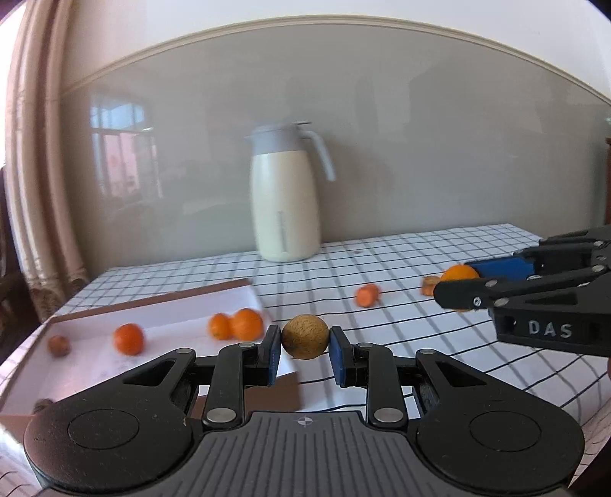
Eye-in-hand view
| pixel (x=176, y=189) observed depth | 61 cm |
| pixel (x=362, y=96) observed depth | 57 cm |
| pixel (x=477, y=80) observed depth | 55 cm |
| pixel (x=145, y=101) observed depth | 53 cm |
